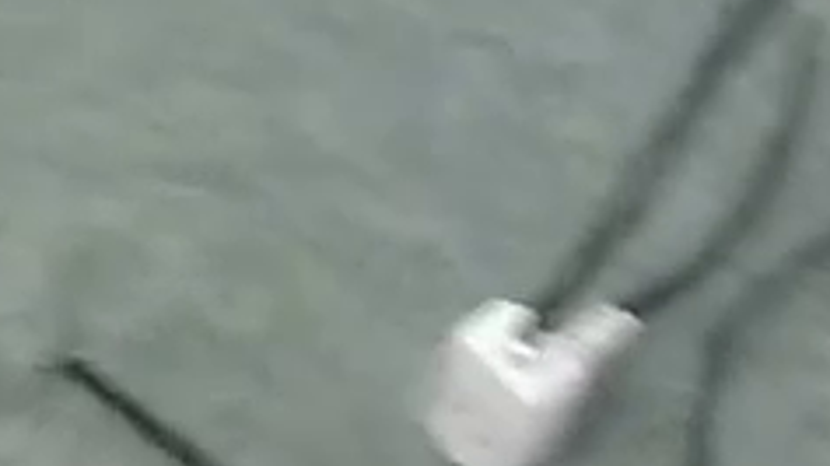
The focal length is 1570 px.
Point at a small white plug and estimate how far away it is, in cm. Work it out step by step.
Position in the image: (513, 387)
Endpoints: (452, 330), (579, 417)
Span in the image = √((579 - 452)² + (417 - 330)²) = 154 px
Physical span ≈ 3.9 cm
Distance = focal length × physical span / span in the image = 1570 × 3.9 / 154 = 39.8 cm
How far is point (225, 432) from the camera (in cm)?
40.4
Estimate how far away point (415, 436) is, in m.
0.415
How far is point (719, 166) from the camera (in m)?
0.478
